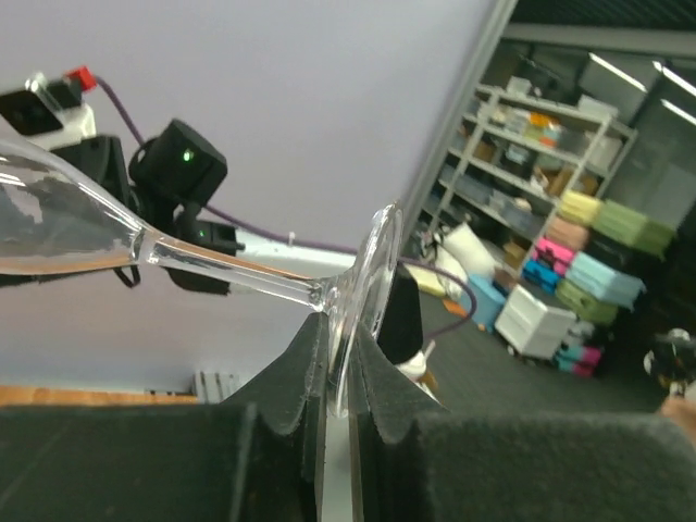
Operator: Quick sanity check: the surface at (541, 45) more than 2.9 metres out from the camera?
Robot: Yep
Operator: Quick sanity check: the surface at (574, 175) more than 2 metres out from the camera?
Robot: Yep
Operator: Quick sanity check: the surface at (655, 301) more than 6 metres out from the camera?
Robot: Nope
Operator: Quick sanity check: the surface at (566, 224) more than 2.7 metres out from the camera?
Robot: Yep
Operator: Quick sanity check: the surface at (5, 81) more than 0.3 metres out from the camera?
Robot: Yep
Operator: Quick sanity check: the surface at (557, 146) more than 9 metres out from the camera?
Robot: Nope
